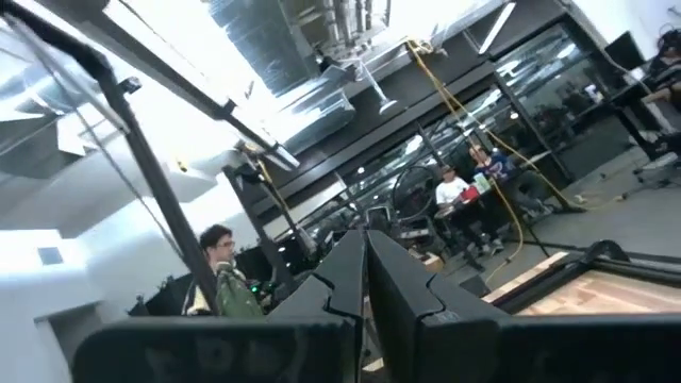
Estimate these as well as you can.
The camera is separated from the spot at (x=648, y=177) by 3.65 m.
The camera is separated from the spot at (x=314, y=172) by 4.56 m.
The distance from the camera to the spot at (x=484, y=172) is 4.31 m.
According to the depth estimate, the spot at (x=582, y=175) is 4.50 m from the camera.
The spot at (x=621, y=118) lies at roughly 3.73 m from the camera.
